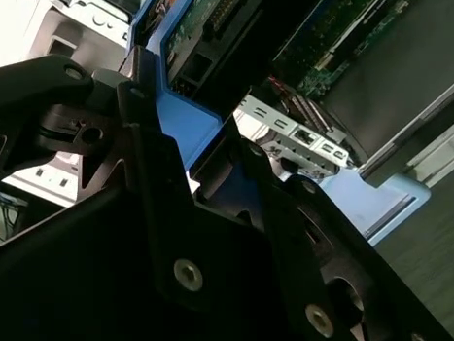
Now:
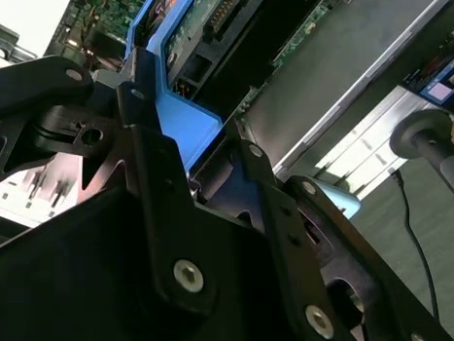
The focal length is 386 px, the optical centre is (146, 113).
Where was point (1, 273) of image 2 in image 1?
on the gripper
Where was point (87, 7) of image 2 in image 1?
out of view
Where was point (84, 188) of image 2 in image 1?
on the gripper
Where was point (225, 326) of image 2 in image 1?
on the gripper
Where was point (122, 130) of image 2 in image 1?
on the gripper
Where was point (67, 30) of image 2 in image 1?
hidden
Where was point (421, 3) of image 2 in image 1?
out of view
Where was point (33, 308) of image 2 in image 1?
on the gripper
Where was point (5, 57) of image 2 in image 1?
[128, 22]
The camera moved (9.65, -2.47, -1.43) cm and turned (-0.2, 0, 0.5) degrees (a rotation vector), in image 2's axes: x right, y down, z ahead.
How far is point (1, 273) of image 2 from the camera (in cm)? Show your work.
Match in image 1: it moves with the camera, so can't triangulate
Depth: about 5.8 cm
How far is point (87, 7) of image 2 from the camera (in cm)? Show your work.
Match in image 1: out of view, so can't triangulate
Depth: about 43.3 cm
